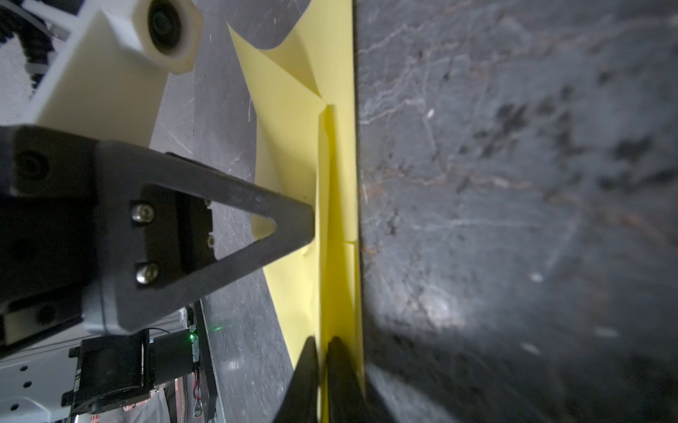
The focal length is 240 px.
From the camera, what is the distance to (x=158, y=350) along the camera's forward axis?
34.5 cm

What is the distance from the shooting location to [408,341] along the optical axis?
0.227ft

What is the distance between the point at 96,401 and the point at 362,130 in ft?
1.367

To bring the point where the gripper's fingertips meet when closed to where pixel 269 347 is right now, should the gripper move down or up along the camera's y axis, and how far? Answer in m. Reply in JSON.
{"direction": "down", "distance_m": 0.033}

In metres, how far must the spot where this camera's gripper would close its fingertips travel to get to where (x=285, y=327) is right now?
0.038

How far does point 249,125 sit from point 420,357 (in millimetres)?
175

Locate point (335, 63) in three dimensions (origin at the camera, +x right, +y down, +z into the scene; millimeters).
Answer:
(4, -53, 91)

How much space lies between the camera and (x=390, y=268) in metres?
0.074

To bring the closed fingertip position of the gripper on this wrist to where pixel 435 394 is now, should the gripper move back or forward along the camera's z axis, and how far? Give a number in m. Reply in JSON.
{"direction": "back", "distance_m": 0.032}

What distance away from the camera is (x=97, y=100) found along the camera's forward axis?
9.8 centimetres

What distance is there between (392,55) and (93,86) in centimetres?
11.6

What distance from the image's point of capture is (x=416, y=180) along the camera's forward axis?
0.217 feet

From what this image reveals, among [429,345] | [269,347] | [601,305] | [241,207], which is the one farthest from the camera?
[269,347]

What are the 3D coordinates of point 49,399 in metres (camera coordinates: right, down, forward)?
(-0.297, 0.189, 0.254)

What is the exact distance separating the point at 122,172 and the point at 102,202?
1.2 centimetres

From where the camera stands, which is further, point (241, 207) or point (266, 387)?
point (266, 387)

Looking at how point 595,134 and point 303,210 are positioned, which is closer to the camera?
point 595,134

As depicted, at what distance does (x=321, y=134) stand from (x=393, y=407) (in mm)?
91

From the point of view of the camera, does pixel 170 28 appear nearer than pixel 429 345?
No

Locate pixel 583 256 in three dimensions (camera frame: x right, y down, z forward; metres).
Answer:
(0.044, 0.007, 0.040)

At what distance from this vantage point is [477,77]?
0.053 meters

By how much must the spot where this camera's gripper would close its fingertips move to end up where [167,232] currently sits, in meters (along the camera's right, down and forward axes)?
(-0.063, -0.043, 0.002)

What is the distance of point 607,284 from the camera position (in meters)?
0.038

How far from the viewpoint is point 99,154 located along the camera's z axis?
81 mm

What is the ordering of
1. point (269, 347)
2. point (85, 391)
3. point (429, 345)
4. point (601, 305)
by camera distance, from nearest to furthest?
point (601, 305)
point (429, 345)
point (269, 347)
point (85, 391)

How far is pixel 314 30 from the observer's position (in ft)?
0.331

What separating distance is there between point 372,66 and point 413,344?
0.082m
